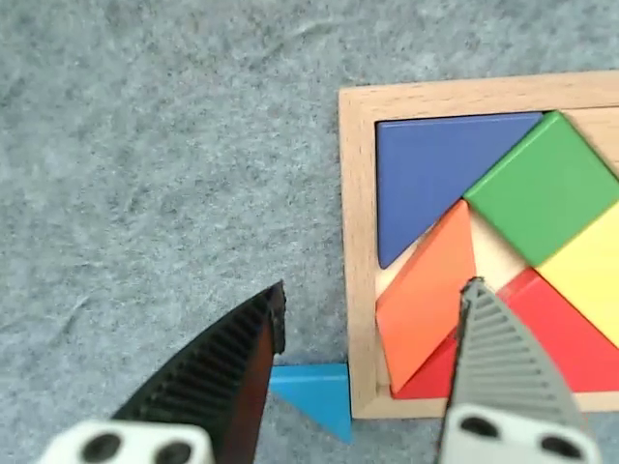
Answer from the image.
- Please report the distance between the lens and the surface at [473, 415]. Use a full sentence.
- From where the picture was taken, the surface at [473, 415] is about 7.7 cm away.
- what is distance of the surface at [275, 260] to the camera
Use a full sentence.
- Seen from the camera, the surface at [275, 260] lies at a depth of 15.4 cm.
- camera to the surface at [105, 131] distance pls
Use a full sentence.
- The picture puts the surface at [105, 131] at a depth of 13.9 cm.
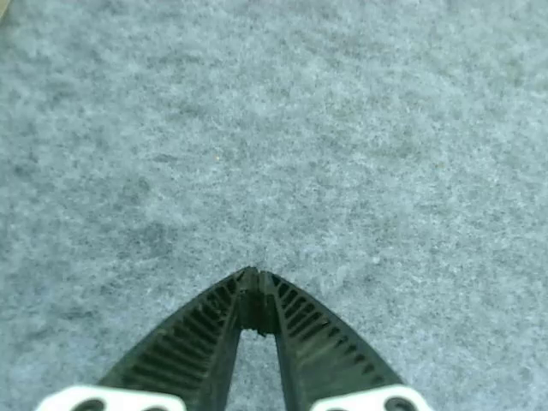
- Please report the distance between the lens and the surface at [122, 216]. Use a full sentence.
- From where the picture was taken, the surface at [122, 216] is about 13.3 cm away.
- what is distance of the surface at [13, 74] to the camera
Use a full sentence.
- Seen from the camera, the surface at [13, 74] lies at a depth of 13.5 cm.
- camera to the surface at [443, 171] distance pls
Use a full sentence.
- The picture puts the surface at [443, 171] at a depth of 16.1 cm.
